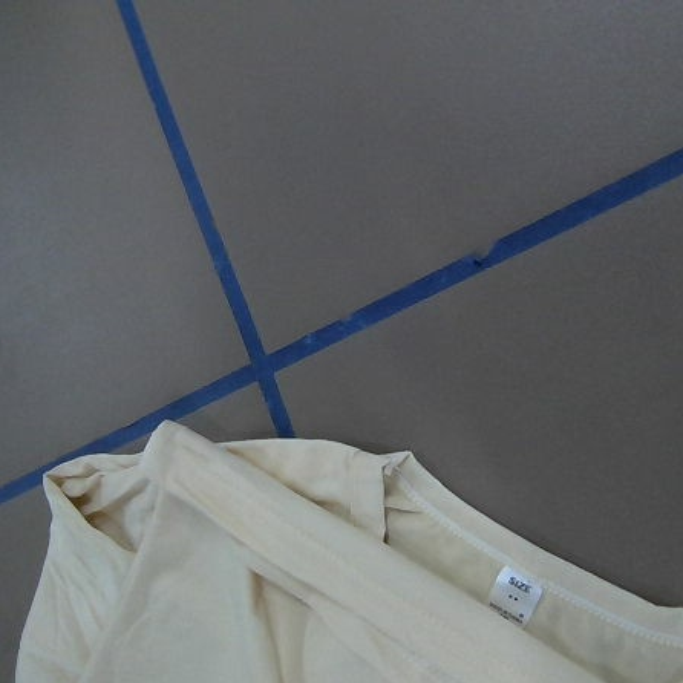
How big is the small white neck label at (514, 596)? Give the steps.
Actual size ≈ 2.1 cm
Endpoints: (493, 584), (535, 608)
Size in pixels = √((535 − 493)² + (608 − 584)²) = 48 px
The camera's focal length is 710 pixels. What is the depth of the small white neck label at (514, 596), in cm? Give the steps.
Depth = focal length × actual size / size in pixels = 710 × 2.1 / 48 = 31.1 cm
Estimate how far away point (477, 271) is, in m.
0.32
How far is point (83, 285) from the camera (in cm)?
41.7
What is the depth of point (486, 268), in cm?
32.1
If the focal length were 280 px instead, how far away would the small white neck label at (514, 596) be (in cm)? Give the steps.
Depth = focal length × actual size / size in pixels = 280 × 2.1 / 48 = 12.2 cm
